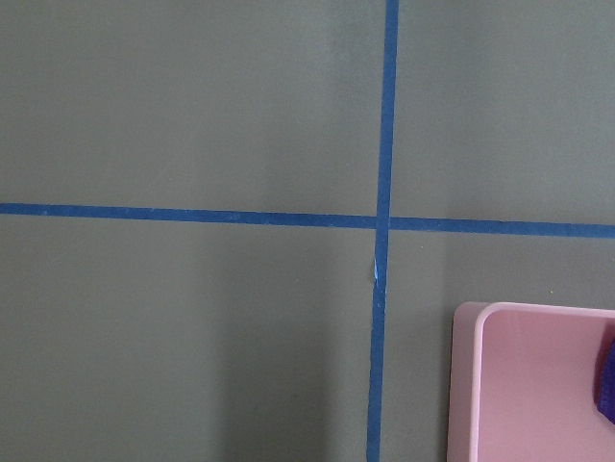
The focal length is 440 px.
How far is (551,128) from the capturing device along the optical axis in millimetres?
342

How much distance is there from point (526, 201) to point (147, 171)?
30.7 centimetres

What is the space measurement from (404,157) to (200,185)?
6.63 inches

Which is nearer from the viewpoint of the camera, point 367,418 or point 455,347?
point 455,347

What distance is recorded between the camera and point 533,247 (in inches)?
13.32

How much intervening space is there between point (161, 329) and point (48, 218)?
0.141 meters

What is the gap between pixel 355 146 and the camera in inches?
14.10

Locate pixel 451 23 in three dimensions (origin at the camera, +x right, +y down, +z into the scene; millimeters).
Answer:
(114, -164, 355)

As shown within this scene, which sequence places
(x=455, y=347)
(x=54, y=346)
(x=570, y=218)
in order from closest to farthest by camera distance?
(x=455, y=347)
(x=570, y=218)
(x=54, y=346)

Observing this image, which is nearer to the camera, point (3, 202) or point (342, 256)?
point (342, 256)

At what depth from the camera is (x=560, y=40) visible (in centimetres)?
34.4

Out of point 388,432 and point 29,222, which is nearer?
point 388,432

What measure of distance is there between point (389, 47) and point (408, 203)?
0.418 feet

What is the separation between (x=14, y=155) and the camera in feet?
1.285

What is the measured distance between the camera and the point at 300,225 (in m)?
0.360

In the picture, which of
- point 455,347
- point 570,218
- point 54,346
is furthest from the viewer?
point 54,346

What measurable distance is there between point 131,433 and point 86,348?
3.12 inches

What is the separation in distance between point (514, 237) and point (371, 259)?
0.110m

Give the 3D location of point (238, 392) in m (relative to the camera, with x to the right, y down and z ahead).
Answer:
(-0.056, 0.130, 0.357)

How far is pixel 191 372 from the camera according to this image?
0.362m

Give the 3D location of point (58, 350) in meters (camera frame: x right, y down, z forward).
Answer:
(-0.212, 0.103, 0.376)

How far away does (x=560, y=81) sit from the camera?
0.343m

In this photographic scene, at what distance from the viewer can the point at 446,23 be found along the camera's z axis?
355mm
